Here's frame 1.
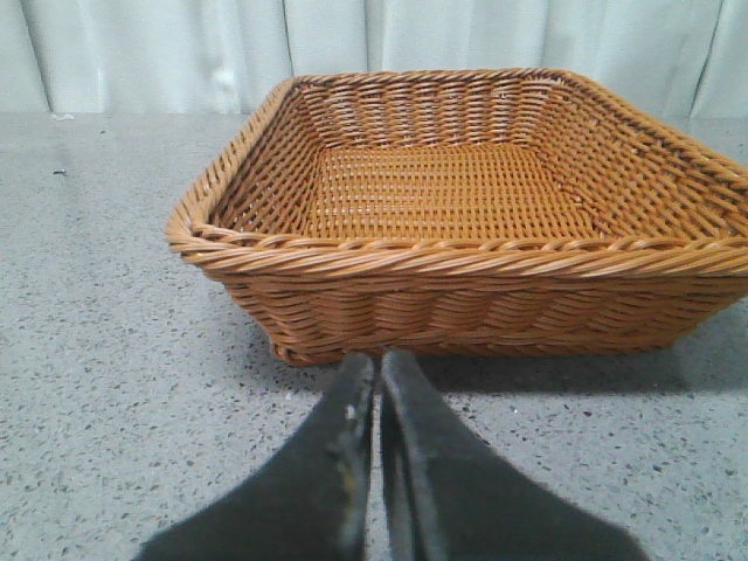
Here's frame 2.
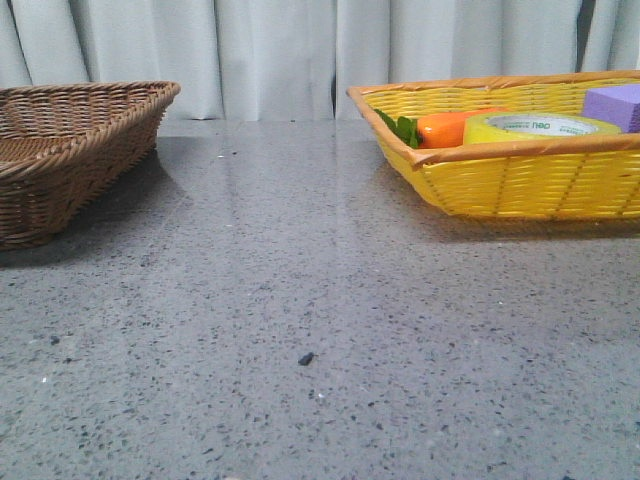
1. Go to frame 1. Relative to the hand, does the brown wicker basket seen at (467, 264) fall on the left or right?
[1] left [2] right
2
